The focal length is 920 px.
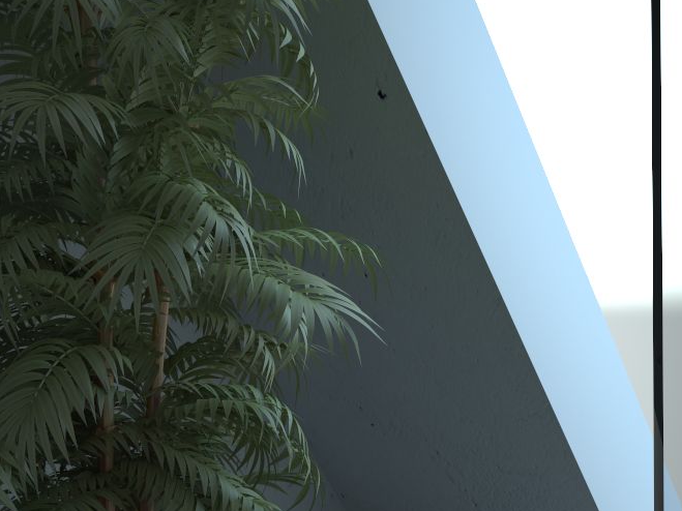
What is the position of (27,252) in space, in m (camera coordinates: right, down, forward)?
(-0.43, 0.00, 1.25)

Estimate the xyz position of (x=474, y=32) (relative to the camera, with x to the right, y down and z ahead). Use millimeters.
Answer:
(307, -513, 2169)

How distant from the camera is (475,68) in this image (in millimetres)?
2165

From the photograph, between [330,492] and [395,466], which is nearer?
[395,466]

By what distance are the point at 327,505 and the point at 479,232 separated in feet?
4.99

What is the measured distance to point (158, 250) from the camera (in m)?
1.18

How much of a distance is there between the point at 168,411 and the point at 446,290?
103 centimetres

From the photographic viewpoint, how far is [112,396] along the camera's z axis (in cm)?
142

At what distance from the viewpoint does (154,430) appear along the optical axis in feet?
4.91

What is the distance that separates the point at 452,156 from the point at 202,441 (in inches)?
34.0

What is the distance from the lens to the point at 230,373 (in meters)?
1.79

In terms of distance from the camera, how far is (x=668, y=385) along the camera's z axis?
450 mm

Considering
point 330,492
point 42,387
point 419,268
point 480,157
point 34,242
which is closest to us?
point 34,242

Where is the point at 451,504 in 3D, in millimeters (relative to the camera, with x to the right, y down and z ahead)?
(349, 783, 2867)

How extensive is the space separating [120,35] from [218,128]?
251mm

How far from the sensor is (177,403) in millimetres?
1552

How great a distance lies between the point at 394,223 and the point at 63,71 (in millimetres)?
1098

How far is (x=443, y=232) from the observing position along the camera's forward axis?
2.19 metres

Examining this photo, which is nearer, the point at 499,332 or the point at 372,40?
the point at 372,40

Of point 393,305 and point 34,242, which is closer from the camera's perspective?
point 34,242

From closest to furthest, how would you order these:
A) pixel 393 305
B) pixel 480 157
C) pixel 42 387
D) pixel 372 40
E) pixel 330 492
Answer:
pixel 42 387
pixel 372 40
pixel 480 157
pixel 393 305
pixel 330 492

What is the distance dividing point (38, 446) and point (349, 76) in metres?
1.08

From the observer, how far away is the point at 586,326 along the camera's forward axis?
96.0 inches
